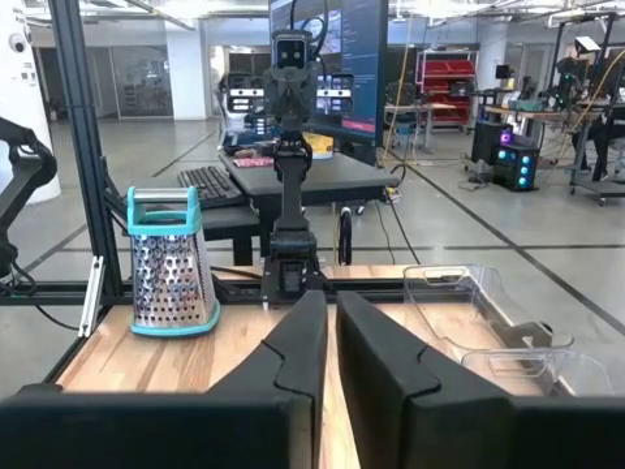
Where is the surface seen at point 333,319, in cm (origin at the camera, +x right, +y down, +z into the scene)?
(3.9, 15.7, 78.2)

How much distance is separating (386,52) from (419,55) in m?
5.067

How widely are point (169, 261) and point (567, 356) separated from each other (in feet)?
1.913

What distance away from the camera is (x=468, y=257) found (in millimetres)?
3236

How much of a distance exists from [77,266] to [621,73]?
510.2 cm

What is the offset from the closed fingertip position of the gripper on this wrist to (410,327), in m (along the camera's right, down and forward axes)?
(0.171, 0.149, 0.662)

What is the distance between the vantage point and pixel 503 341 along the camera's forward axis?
29.20 inches

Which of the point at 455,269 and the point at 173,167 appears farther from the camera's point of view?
the point at 173,167

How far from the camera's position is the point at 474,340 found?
0.740 m

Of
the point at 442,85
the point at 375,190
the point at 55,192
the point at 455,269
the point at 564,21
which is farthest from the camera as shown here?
the point at 442,85

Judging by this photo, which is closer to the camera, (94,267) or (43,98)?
(94,267)

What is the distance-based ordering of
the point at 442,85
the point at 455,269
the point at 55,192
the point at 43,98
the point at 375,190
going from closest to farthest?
the point at 455,269 < the point at 375,190 < the point at 43,98 < the point at 55,192 < the point at 442,85

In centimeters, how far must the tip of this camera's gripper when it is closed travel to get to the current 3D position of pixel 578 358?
56.0

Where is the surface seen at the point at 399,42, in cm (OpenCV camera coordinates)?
(110.3, -245.7, 547.3)

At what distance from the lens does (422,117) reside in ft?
19.982

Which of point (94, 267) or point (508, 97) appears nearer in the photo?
point (94, 267)

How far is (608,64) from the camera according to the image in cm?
434.2

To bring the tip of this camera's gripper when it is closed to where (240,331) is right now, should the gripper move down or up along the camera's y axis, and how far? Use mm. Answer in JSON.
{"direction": "down", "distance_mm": 155}

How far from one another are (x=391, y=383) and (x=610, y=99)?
5.406m

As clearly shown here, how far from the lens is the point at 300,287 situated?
2.767ft

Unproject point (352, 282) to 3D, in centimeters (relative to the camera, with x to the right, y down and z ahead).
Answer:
(8.4, 10.2, 91.0)

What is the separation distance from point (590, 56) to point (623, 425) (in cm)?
566.4

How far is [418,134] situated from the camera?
5.968 metres

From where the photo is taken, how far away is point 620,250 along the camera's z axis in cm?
342.8

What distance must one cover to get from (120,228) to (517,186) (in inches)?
199.15

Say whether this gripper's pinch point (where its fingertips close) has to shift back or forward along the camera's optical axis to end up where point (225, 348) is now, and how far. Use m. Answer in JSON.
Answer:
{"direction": "forward", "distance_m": 0.591}

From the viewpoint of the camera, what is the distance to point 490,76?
5581mm
